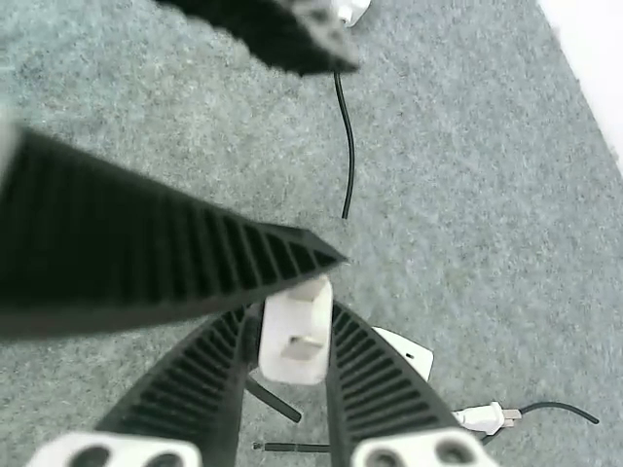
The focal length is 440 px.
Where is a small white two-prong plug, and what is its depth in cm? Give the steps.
Location: (488, 418)
Endpoints: (485, 406), (492, 434)
Span in the image = sqrt((492 - 485)^2 + (434 - 406)^2) = 29 px
Physical span ≈ 2.0 cm
Distance = focal length * physical span / span in the image = 440 * 2.0 / 29 = 30.3 cm
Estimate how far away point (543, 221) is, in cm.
35.6
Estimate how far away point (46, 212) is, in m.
0.046
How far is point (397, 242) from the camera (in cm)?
29.7
